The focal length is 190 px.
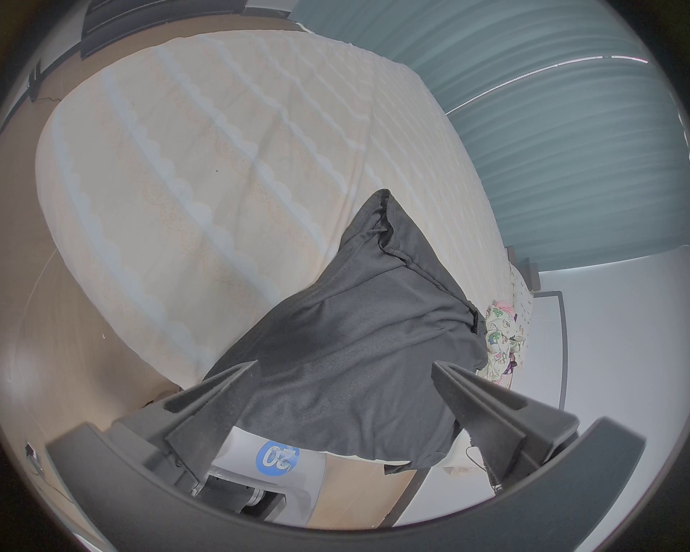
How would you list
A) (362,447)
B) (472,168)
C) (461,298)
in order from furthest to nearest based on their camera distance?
(472,168), (461,298), (362,447)

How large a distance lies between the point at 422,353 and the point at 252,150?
0.362 m

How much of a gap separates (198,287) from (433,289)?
1.115ft

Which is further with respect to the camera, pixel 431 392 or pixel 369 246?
pixel 431 392

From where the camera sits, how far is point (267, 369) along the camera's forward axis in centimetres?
14.1

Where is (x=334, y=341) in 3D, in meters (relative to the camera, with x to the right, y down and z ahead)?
(-0.010, 0.066, 0.180)

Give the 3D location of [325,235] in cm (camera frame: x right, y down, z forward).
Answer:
(-2.1, -4.3, 19.8)

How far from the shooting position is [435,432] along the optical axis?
296 millimetres

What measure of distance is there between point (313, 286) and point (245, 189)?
112 mm

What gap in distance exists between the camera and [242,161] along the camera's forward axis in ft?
0.487

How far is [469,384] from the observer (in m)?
0.062

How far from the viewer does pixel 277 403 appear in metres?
0.140

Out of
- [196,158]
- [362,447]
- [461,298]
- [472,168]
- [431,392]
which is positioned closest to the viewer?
[196,158]

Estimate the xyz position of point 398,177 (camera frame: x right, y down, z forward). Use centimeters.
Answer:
(9.6, -17.6, 30.3)

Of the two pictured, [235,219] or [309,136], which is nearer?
[235,219]

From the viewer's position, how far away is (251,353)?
0.135 meters

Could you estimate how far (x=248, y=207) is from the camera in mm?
151

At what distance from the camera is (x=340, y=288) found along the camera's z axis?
18.9cm

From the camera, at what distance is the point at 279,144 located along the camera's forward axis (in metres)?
0.174

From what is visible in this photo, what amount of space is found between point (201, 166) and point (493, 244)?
116.3 centimetres

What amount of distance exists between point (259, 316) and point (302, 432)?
124mm

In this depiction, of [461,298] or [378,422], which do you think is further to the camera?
[461,298]

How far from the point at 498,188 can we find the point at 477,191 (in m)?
0.739
